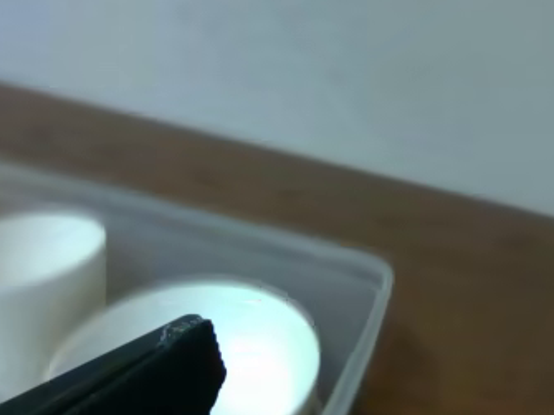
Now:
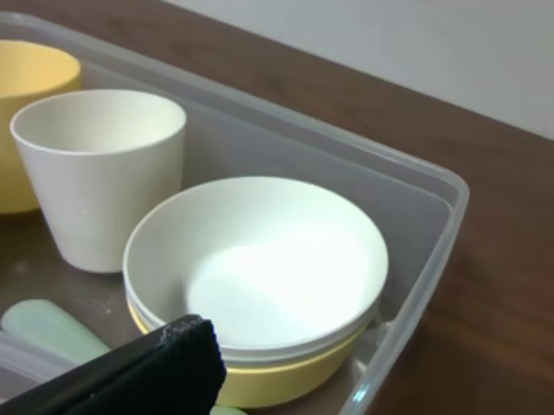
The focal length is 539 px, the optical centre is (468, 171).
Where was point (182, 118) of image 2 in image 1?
[101, 235]
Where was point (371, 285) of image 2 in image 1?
[301, 379]
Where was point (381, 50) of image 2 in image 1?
[308, 132]
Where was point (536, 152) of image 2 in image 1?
[468, 215]
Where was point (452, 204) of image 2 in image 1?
[377, 286]
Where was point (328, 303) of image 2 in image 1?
[259, 405]
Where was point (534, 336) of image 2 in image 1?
[476, 401]
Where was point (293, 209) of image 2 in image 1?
[221, 312]
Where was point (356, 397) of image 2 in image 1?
out of view
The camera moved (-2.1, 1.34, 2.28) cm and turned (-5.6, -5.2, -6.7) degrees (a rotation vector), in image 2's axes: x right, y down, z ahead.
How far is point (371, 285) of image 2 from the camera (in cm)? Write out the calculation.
In image 1: (301, 379)
Lens distortion: small
With the camera's turn undone = (301, 379) rotated by (5.6, 5.2, 6.7) degrees = (339, 300)
Parallax in x = 339 - 371 = -32 px
Pixels from centre = 339 - 468 = -129 px
Depth = (focal length · move right - pixels from centre · move ahead) / parallax = (539 · (-2.1) - (-129) · 2.28) / (-32) = (-1131.9 - (-294.12)) / (-32) = -837.78 / (-32) = 26.2 cm
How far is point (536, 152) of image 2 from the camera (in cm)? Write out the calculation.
In image 1: (468, 215)
Lens distortion: small
With the camera's turn undone = (468, 215) rotated by (5.6, 5.2, 6.7) degrees = (515, 165)
Parallax in x = 515 - 536 = -21 px
Pixels from centre = 515 - 468 = 47 px
Depth = (focal length · move right - pixels from centre · move ahead) / parallax = (539 · (-2.1) - 47 · 2.28) / (-21) = (-1131.9 - 107.16) / (-21) = -1239.06 / (-21) = 59.0 cm
